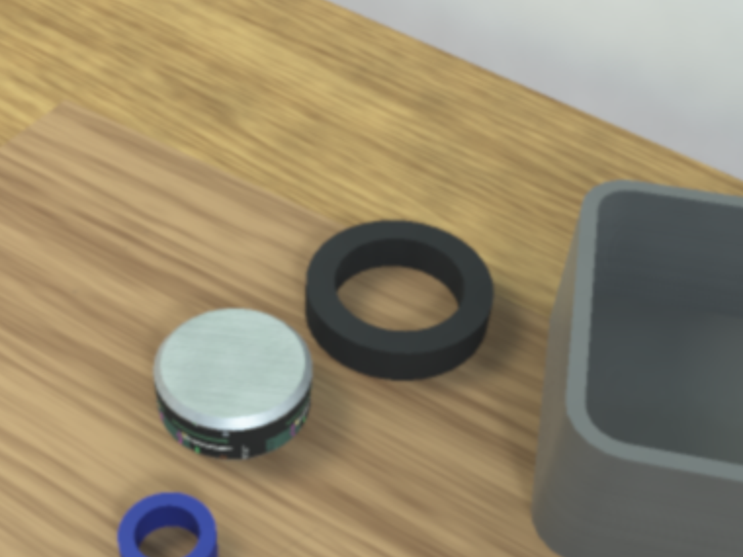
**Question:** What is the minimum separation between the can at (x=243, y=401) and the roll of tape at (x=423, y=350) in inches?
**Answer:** 0.8 inches

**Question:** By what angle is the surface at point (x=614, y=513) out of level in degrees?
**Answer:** 90°

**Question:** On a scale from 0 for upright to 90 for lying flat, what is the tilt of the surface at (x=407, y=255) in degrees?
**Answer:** 0°

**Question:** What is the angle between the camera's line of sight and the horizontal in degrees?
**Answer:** 45°

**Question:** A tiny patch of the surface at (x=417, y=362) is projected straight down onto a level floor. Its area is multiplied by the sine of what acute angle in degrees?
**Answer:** 1°

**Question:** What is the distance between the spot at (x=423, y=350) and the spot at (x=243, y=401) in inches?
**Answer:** 4.3 inches

